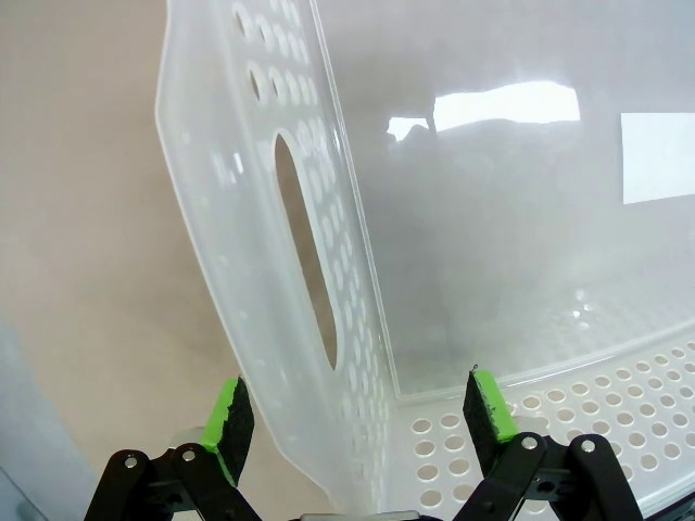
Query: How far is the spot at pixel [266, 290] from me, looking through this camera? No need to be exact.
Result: 0.07 metres
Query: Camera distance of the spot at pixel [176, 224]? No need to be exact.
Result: 0.14 metres
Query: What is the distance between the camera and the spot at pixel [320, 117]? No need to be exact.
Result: 0.11 metres
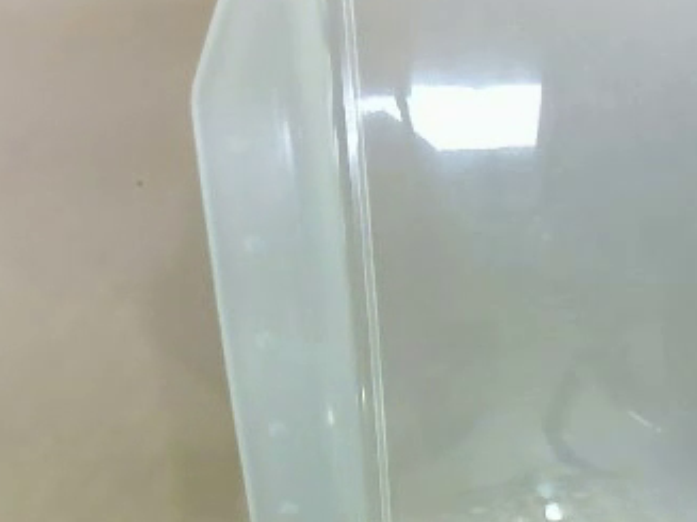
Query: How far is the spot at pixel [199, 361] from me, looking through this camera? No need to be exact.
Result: 0.18 metres
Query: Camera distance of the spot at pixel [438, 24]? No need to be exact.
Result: 0.16 metres
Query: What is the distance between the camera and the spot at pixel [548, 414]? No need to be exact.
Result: 0.18 metres
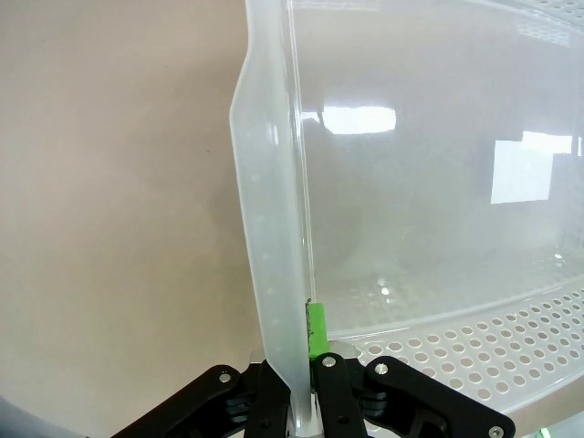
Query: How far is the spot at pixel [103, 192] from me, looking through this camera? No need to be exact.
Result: 0.18 metres
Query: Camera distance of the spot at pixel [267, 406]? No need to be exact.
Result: 0.08 metres
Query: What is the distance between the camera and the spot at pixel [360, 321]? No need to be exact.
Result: 0.20 metres
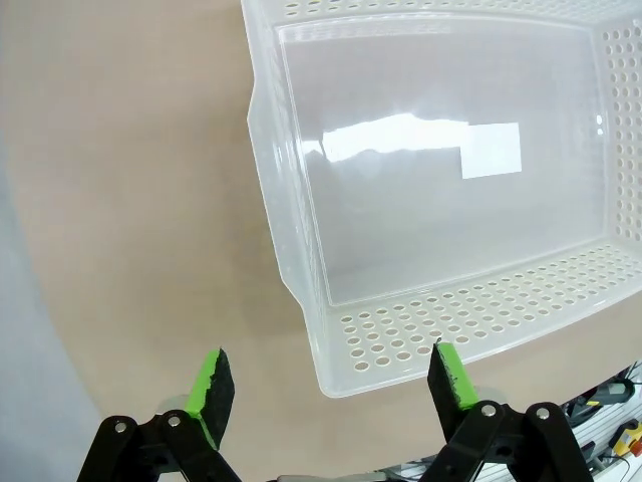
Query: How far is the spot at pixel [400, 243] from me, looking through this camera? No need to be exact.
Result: 0.24 metres
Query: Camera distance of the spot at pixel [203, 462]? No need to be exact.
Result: 0.09 metres
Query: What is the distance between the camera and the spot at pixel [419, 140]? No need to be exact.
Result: 0.22 metres
